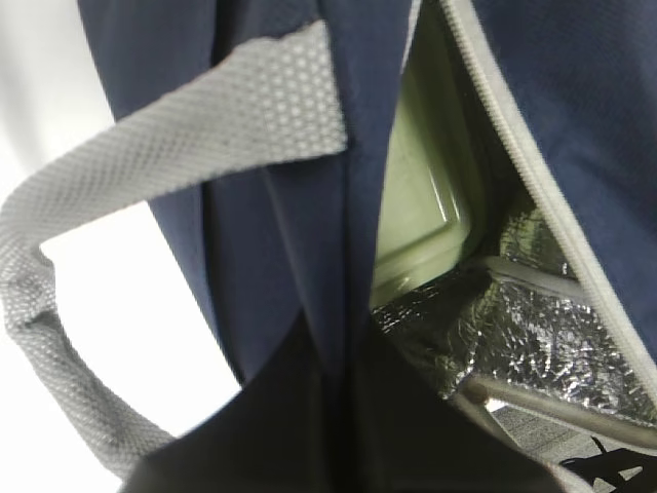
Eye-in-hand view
- i need the depth for point (151, 349)
(Unit: meters) No need to be exact. Answer in JSON.
- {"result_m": 0.30}
- Tell me which of point (13, 121) and point (161, 382) is more distant from the lens. Answer in JSON.
- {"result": "point (161, 382)"}
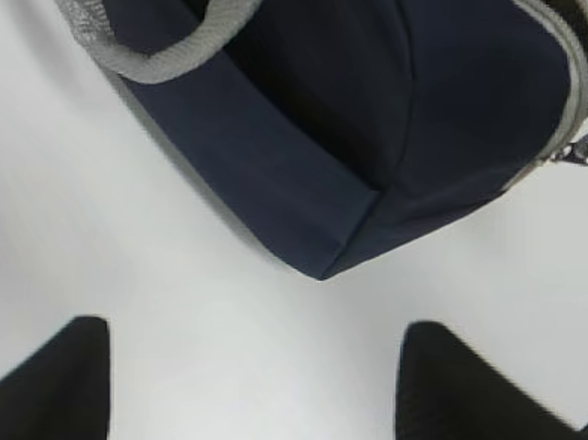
- i need the depth for point (504, 220)
(Unit: meters) No need to be exact. Answer in JSON.
- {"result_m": 0.43}
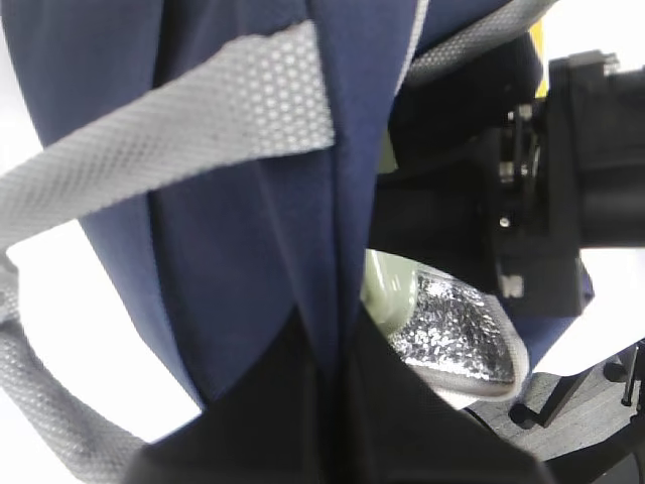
- i need the depth for point (611, 373)
(Unit: meters) No need to be exact. Answer in JSON.
- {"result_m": 1.48}
